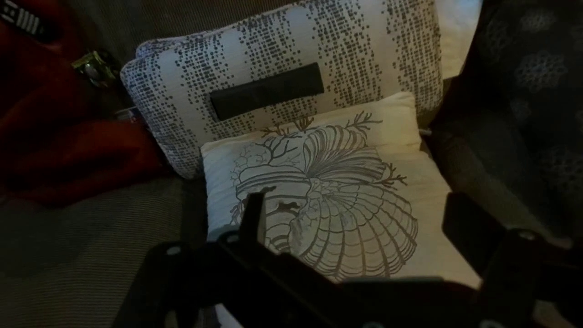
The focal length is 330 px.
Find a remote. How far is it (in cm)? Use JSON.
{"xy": [17, 16], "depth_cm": 62.5}
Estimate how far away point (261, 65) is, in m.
0.567
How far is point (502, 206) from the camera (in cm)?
62.1
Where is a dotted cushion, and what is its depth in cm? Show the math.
Location: (369, 39)
Opposite edges: (144, 117), (438, 37)
Apparent span = sqrt((438 - 144)^2 + (117 - 37)^2) = 305 px
Real span: about 55.1 cm
Distance = focal length * real span / apparent span = 330 * 55.1 / 305 = 59.6 cm
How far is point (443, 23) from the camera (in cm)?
65.8
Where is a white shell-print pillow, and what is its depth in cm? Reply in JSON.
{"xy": [355, 188], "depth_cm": 52.1}
